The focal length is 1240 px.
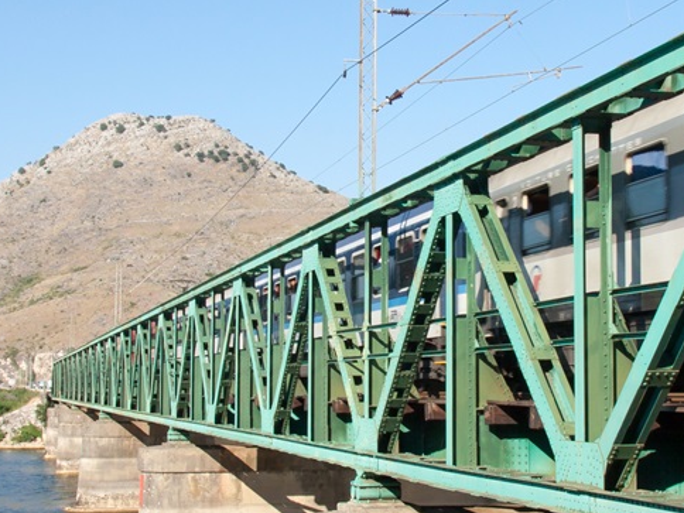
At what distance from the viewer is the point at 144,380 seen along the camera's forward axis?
4429 centimetres

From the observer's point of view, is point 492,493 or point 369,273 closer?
point 492,493

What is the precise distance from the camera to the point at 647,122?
513 inches

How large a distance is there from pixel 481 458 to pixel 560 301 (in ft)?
11.6

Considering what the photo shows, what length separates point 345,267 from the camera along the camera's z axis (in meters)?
24.0

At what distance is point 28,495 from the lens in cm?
6083

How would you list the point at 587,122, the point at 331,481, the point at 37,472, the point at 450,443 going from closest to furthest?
the point at 587,122, the point at 450,443, the point at 331,481, the point at 37,472

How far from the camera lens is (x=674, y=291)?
28.5ft

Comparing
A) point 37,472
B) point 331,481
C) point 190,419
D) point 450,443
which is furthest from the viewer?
point 37,472

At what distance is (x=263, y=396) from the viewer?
23.1 meters

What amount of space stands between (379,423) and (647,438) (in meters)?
5.99

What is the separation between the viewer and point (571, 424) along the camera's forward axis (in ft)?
38.2

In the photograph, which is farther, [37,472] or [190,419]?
[37,472]

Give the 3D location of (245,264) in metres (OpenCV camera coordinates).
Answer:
(-1.86, 0.20, 24.79)

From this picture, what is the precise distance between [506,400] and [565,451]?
121 inches

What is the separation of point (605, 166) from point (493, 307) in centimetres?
629

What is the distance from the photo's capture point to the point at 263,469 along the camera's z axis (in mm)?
35330

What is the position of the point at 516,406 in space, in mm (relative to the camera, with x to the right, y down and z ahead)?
(1964, 1682, 13695)

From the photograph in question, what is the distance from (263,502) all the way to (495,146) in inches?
895

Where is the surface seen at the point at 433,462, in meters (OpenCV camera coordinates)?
(1.13, 2.56, 15.16)

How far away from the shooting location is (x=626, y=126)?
13621 mm

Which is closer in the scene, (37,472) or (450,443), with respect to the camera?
(450,443)

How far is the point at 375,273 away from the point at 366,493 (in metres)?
5.66
